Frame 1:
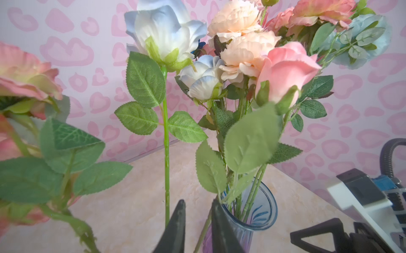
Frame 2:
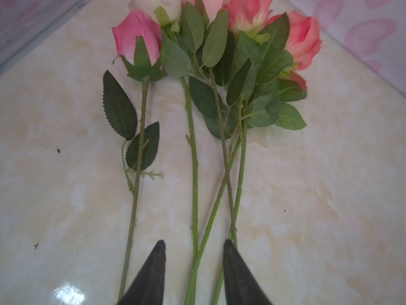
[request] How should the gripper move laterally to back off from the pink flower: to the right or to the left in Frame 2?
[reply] Right.
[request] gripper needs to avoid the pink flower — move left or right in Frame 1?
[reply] Left.
